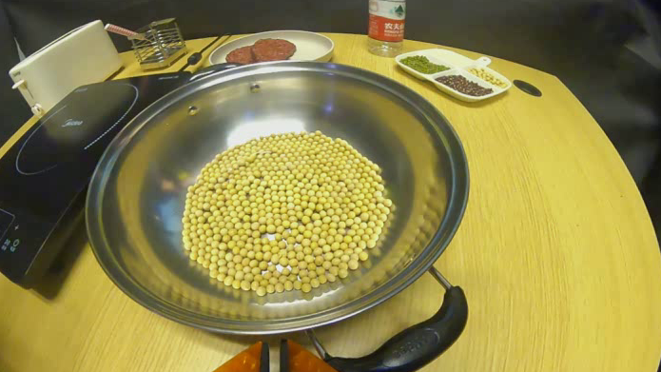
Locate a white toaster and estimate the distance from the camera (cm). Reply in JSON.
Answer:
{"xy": [66, 61], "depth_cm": 35.7}

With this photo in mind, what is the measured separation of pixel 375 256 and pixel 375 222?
3.1 cm

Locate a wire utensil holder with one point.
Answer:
(158,42)

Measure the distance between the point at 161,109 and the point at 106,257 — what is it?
0.543ft

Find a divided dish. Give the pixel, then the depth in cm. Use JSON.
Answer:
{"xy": [453, 72], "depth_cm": 42.5}

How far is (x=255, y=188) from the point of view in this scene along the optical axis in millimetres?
244

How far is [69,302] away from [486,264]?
347 millimetres

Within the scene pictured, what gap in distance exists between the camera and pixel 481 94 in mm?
380

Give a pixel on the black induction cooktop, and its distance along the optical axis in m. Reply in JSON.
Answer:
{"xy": [51, 153], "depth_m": 0.239}

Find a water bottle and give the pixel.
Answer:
(386,5)

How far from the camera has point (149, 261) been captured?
6.71 inches

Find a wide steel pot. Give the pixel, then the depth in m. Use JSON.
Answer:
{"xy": [137, 186], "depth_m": 0.208}

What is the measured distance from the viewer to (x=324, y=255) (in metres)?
0.204

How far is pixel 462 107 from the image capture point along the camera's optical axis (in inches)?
14.76

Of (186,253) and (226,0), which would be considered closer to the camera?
(186,253)

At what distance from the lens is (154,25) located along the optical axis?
18.77 inches

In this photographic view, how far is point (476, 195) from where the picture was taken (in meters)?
0.263

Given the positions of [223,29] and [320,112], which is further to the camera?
[223,29]

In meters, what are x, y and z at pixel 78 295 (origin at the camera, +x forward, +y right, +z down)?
(0.174, -0.208, 0.100)

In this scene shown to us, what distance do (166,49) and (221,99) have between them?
0.374 metres

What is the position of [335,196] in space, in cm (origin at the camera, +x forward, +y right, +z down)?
(23.9, 0.4, 0.9)

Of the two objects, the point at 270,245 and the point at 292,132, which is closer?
the point at 270,245

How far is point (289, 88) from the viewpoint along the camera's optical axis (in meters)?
0.283
